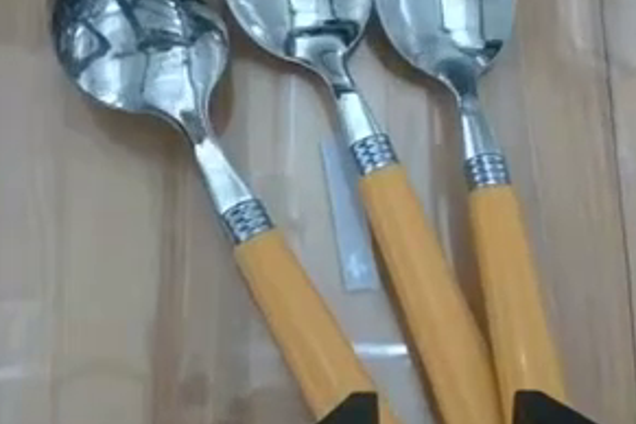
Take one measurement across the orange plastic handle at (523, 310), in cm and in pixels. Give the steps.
Actual size ≈ 1.4 cm
Edges: (489, 316), (543, 307)
Apparent size = √((543 - 489)² + (316 - 307)²) = 55 px
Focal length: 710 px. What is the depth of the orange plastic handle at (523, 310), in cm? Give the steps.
Depth = focal length × actual size / apparent size = 710 × 1.4 / 55 = 18.1 cm
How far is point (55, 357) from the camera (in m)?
0.17
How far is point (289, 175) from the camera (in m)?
0.19
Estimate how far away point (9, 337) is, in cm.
17.5
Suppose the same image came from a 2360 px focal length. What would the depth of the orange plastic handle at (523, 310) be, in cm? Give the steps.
Depth = focal length × actual size / apparent size = 2360 × 1.4 / 55 = 60.1 cm
